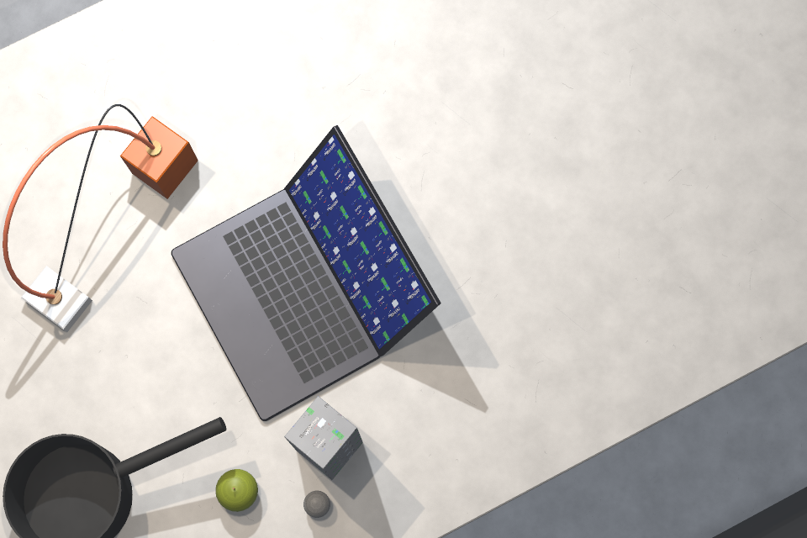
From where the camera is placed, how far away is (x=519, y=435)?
2173 mm

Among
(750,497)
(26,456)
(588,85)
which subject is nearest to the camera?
(26,456)

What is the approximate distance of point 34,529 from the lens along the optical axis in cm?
214.9

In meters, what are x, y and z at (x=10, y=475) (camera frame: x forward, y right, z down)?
(2.083, -0.566, 0.297)

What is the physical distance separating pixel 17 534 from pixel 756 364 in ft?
3.666

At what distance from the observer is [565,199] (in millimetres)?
2253

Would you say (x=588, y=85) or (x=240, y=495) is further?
(x=588, y=85)

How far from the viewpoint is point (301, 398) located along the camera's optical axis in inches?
85.76

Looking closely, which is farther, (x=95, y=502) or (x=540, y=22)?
(x=540, y=22)

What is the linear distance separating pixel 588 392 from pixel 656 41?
1.895 ft

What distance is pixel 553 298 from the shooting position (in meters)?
2.219

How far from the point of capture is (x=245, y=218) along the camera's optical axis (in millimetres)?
2242

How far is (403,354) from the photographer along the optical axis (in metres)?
2.203

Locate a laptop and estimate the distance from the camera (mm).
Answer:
(307,282), 2217 mm

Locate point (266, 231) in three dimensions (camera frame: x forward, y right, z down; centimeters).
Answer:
(223.5, -21.2, -5.8)

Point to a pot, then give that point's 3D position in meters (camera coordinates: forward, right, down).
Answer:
[81, 484], at (2.162, -0.482, 0.322)

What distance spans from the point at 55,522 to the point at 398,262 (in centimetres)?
64.2

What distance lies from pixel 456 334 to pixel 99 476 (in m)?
0.576

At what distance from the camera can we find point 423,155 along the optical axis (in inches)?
89.48
